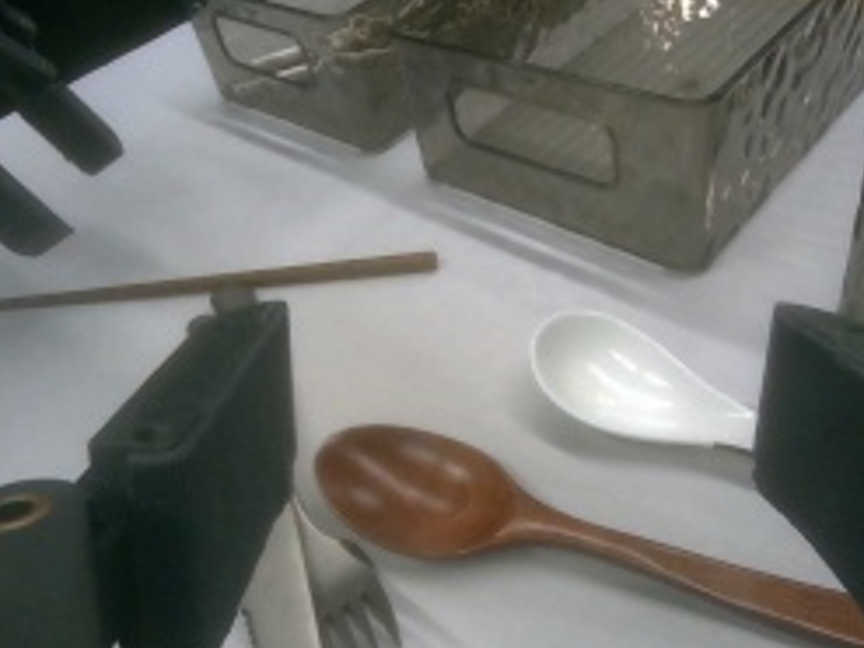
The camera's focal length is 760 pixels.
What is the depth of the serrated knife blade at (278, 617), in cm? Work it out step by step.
True size ≈ 1.7 cm
Edge pixels: (250, 624), (311, 611)
Apparent size = sqrt((311 - 250)^2 + (624 - 611)^2) = 62 px
Distance from the camera = focal length * true size / apparent size = 760 * 1.7 / 62 = 20.8 cm
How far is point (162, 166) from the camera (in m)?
0.435
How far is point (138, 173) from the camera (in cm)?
43.3
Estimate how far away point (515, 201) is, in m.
0.338
